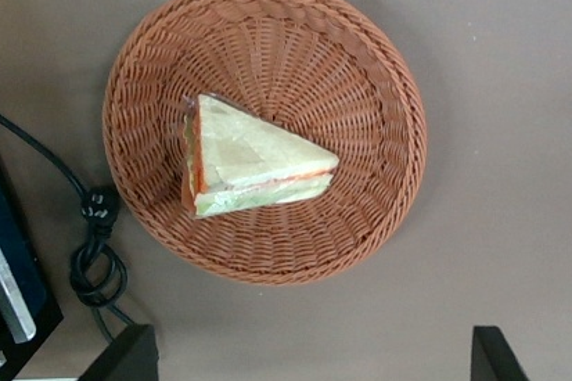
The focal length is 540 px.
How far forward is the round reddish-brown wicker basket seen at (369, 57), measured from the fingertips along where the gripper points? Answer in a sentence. Ignoring sideways offset, the round reddish-brown wicker basket seen at (369, 57) is ahead of the fingertips along the gripper's pointing direction by 0.329 m.
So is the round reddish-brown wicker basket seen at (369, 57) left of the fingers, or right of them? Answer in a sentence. In this image, the round reddish-brown wicker basket seen at (369, 57) sits on the gripper's right.
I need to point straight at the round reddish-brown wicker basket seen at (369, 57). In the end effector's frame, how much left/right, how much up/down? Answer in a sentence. To line the gripper up with the round reddish-brown wicker basket seen at (369, 57) in its own frame, it should move 0.023 m to the right and 0.091 m up.
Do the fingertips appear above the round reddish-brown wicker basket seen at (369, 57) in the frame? No.
